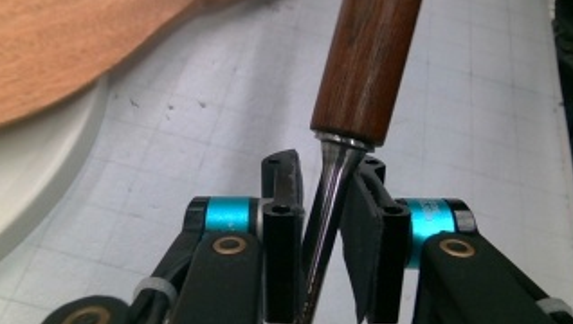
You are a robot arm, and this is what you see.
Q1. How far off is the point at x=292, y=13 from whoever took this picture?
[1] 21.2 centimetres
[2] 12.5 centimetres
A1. 1

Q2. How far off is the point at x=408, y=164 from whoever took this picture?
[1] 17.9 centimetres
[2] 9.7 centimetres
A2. 1

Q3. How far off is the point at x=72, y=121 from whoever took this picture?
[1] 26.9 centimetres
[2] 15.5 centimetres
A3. 2

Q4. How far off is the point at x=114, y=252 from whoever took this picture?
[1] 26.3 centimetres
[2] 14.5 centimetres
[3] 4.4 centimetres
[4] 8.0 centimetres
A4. 2

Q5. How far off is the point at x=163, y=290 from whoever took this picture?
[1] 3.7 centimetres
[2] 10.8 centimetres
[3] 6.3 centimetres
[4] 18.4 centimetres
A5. 3

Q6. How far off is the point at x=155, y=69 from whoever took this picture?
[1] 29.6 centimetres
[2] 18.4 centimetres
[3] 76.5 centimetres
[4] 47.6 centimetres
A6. 2

